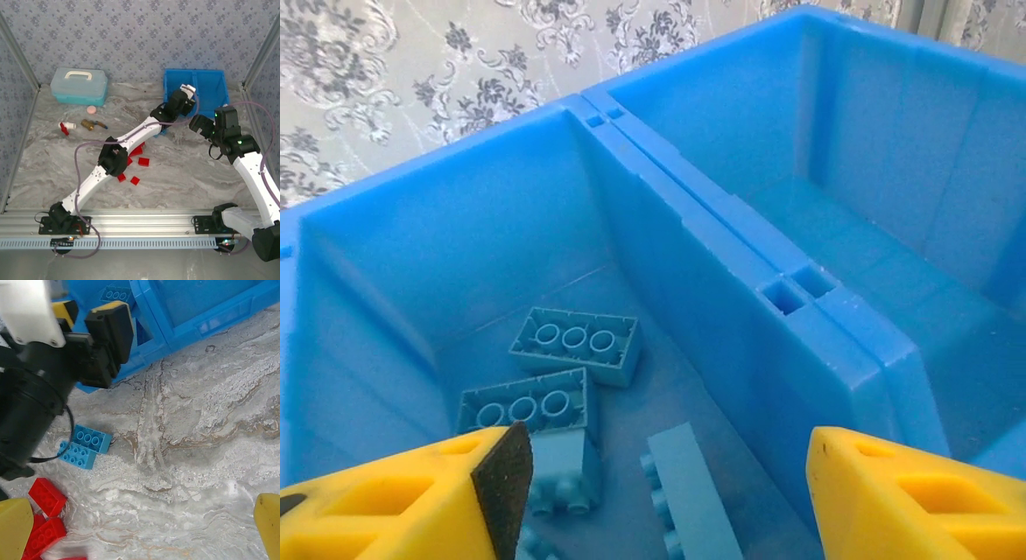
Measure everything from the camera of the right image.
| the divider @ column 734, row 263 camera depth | 14 centimetres |
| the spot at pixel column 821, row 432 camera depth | 9 centimetres |
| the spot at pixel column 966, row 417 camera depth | 20 centimetres |
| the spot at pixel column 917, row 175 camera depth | 24 centimetres |
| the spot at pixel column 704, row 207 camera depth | 16 centimetres |
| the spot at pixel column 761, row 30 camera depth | 26 centimetres |
